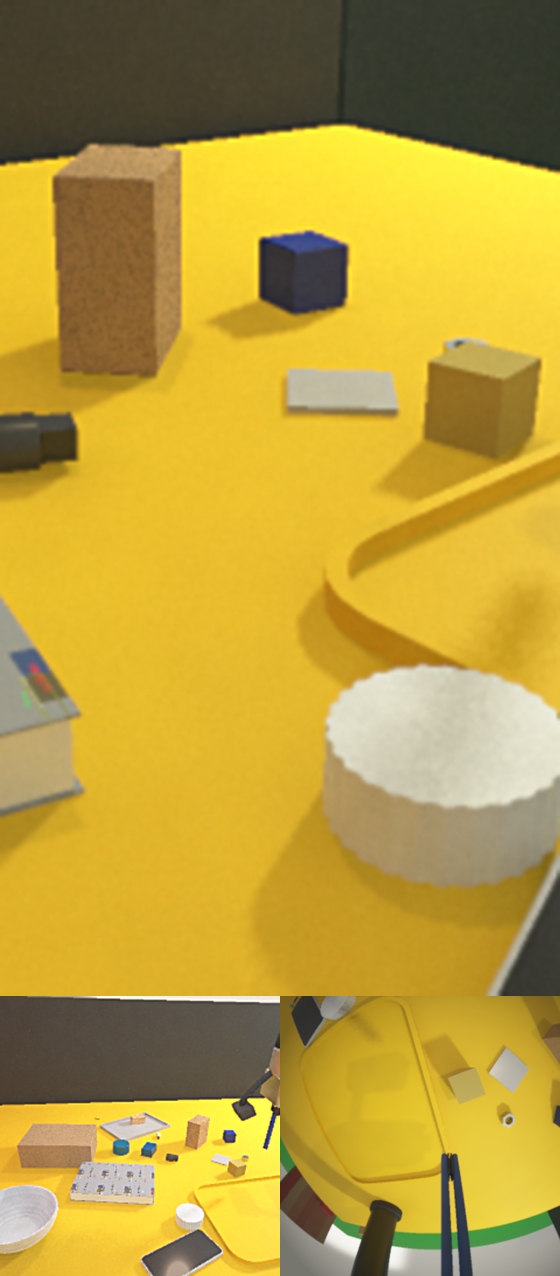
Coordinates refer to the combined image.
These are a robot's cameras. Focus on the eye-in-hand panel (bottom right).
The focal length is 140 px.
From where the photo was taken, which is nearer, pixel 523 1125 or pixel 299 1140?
pixel 523 1125

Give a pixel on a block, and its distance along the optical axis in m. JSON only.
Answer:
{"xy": [466, 1085], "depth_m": 0.132}

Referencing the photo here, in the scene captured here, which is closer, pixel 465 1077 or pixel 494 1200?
pixel 465 1077

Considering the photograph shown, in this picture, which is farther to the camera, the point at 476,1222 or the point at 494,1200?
the point at 476,1222

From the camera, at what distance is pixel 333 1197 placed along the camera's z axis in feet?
1.20

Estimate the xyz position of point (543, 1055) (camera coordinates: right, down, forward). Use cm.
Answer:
(17.0, -11.9, 11.2)

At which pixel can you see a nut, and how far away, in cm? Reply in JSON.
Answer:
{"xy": [510, 1121], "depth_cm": 16.7}

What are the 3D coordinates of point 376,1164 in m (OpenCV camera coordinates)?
(-0.083, 0.053, 0.246)

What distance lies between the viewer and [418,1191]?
0.27m

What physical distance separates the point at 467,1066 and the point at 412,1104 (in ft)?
0.29

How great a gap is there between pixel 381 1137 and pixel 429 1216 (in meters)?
0.24

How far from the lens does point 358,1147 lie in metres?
0.23

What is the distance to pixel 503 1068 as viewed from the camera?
5.37 inches

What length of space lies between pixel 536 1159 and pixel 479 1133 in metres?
0.15

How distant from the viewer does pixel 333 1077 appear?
178 mm

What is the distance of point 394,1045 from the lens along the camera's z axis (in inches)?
5.80

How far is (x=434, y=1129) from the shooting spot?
19.4 centimetres

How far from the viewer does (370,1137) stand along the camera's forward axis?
219 millimetres

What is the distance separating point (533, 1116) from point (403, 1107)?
20.1cm

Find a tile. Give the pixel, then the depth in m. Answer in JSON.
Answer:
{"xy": [508, 1070], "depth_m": 0.136}
